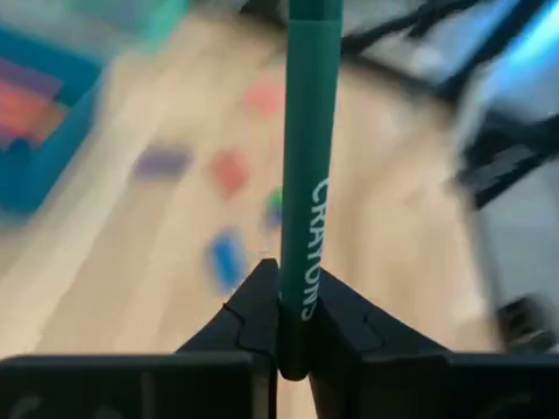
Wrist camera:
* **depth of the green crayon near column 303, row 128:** 6 cm
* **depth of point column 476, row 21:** 68 cm
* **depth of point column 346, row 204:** 46 cm
